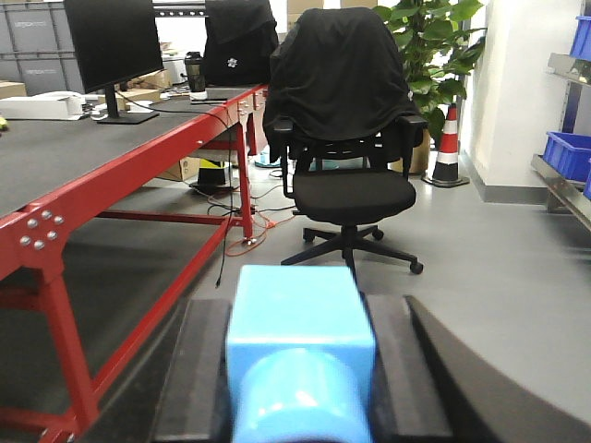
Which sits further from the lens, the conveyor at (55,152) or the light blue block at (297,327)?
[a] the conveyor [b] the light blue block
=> [a]
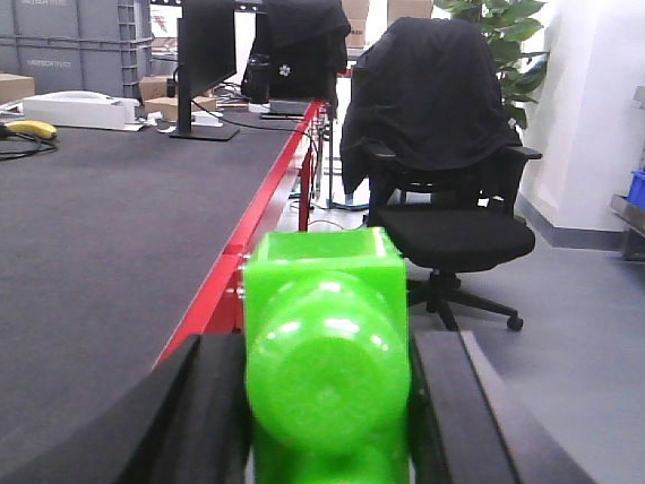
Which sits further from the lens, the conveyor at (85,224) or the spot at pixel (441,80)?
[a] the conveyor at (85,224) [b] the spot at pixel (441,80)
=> [b]
